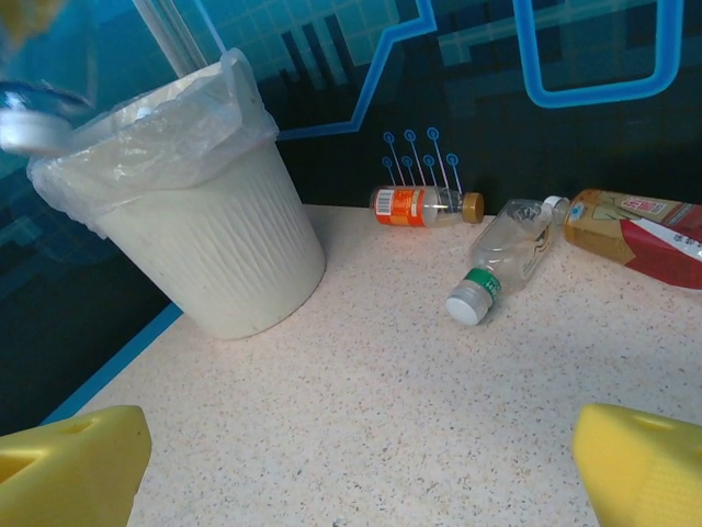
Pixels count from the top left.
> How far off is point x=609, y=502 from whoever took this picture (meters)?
0.082
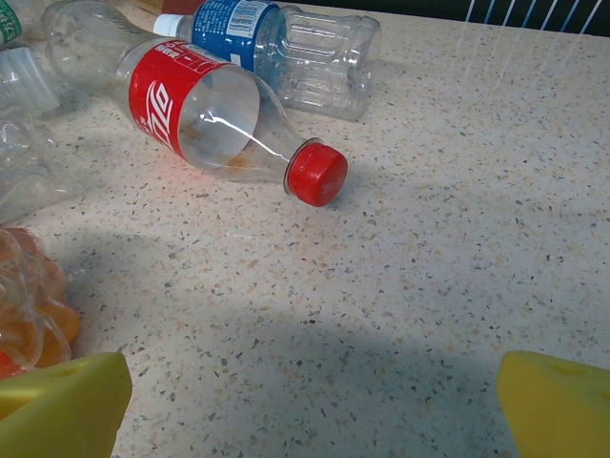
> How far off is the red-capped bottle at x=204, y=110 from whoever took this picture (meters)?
0.189
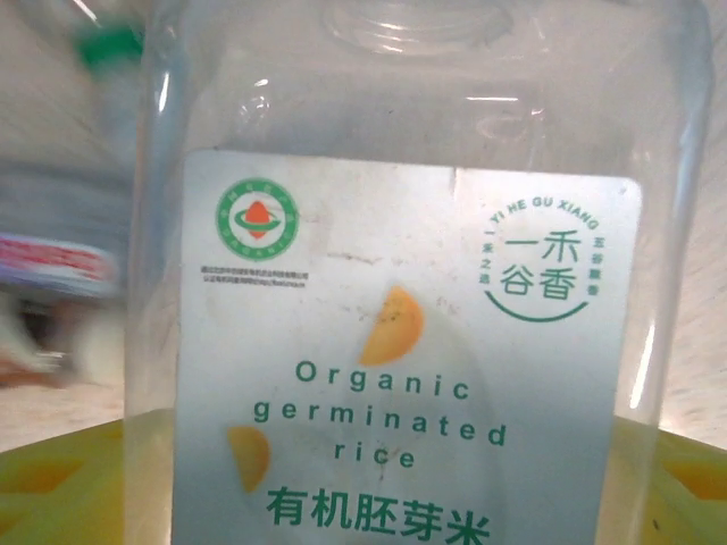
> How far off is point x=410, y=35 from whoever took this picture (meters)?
0.214
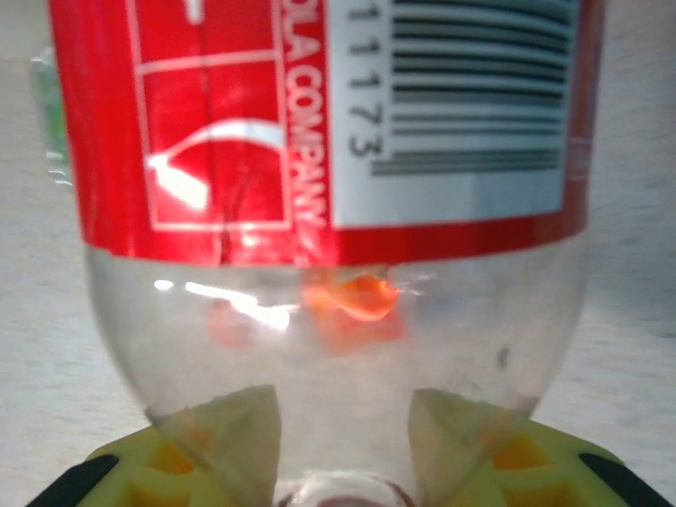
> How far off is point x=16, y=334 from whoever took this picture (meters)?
0.312
